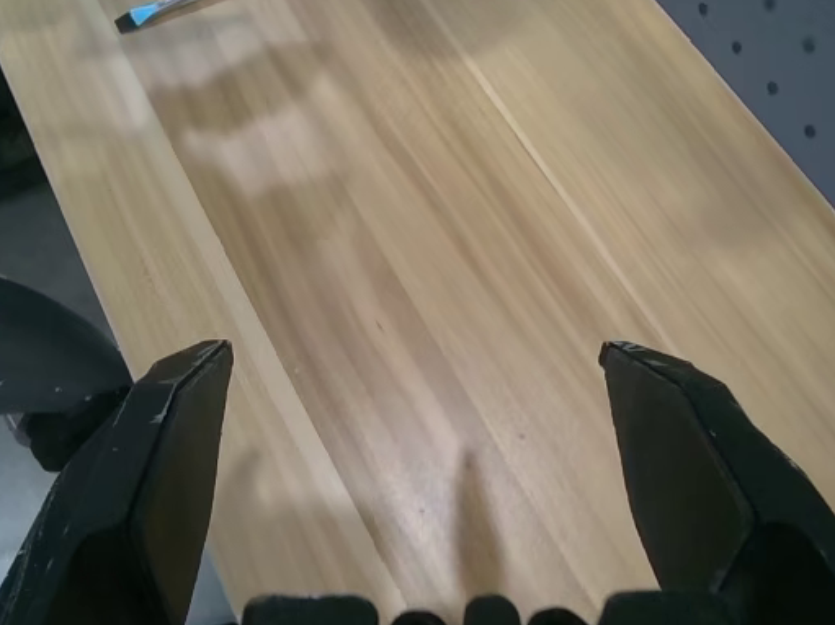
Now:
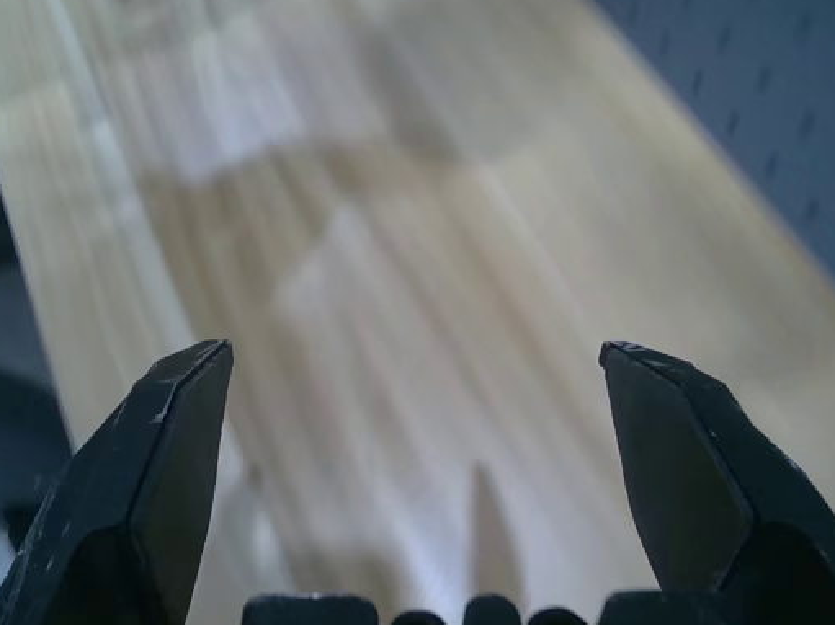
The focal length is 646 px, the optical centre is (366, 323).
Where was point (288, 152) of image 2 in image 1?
[285, 49]
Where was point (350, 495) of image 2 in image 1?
[364, 355]
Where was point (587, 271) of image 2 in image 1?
[568, 151]
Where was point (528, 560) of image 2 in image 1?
[522, 401]
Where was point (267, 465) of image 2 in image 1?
[288, 334]
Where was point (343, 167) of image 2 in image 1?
[339, 64]
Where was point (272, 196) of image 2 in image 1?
[273, 94]
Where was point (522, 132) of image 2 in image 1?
[505, 24]
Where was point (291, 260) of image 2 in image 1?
[296, 152]
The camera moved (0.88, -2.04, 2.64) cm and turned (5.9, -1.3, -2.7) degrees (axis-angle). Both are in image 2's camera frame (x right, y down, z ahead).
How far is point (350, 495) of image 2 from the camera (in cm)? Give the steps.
In image 1: (364, 355)
Lens distortion: small
Corrected for the turn = (364, 355) rotated by (-5.9, 1.3, 2.7) degrees = (376, 422)
Disparity in y = 422 - 495 = -73 px
Pixels from centre = 422 - 323 = 99 px
Depth = (focal length * move down - pixels from centre * move ahead) / disparity = (646 * (-2.04) - 99 * 2.64) / (-73) = (-1317.84 - 261.36) / (-73) = -1579.2 / (-73) = 21.6 cm
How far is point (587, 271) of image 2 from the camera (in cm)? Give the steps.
In image 1: (568, 151)
Lens distortion: small
Corrected for the turn = (568, 151) rotated by (-5.9, 1.3, 2.7) degrees = (586, 229)
Disparity in y = 229 - 271 = -42 px
Pixels from centre = 229 - 323 = -94 px
Depth = (focal length * move down - pixels from centre * move ahead) / disparity = (646 * (-2.04) - (-94) * 2.64) / (-42) = (-1317.84 - (-248.16)) / (-42) = -1069.68 / (-42) = 25.5 cm
